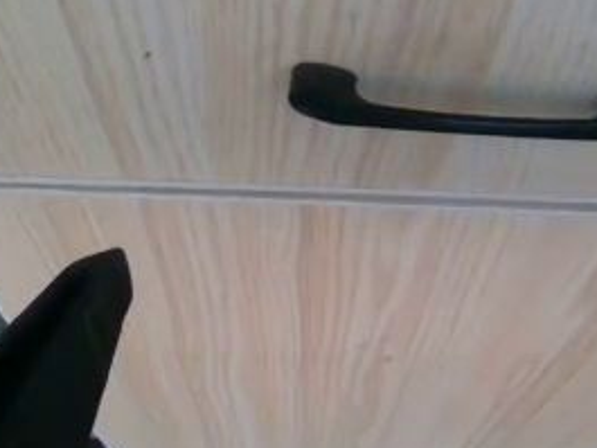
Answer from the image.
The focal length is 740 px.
Farther one, the point at column 77, row 341 or the drawer fronts near column 386, row 368? Answer in a sentence. The drawer fronts near column 386, row 368 lie farther out.
What is the distance between the camera and the point at column 379, row 426 (cm)? Tell me briefly. Somewhere near 53.3cm.
Please estimate how far the point at column 77, row 341 lies from the drawer fronts near column 386, row 368. I need it in cm. Tell me briefly. Close to 35.5cm.
Distance from the point at column 465, row 307 to the point at column 10, row 192 (cm)? Answer in a sentence. I get 21.9cm.
What's the distance from my viewpoint to the point at column 210, row 275 (cm)? Tell me briefly. About 36.2cm from the camera.
Is the gap between the camera and the point at column 242, row 61 smaller than 40cm? True or false? True.
Less than 81cm from the camera: is that where the point at column 43, row 217 is? True or false? True.
depth from camera for the point at column 10, row 192
I need it in cm. Tell me briefly. 31.1cm, roughly.
